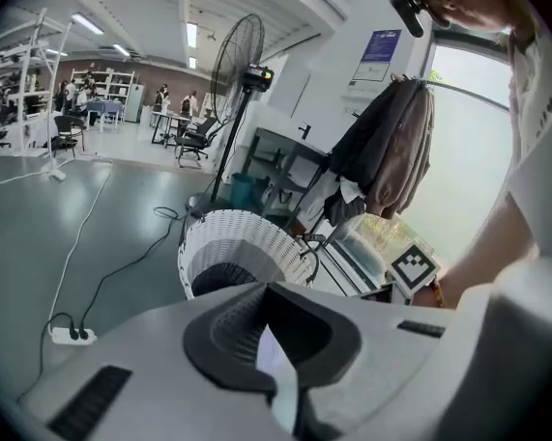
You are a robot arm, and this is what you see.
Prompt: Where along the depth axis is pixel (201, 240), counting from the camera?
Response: About 461 mm.

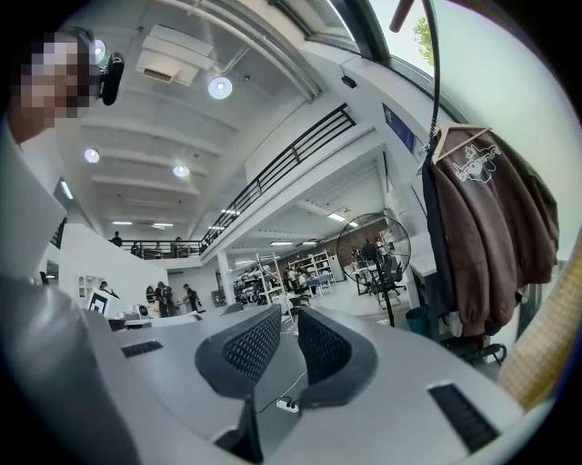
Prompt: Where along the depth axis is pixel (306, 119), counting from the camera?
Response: About 2654 mm.

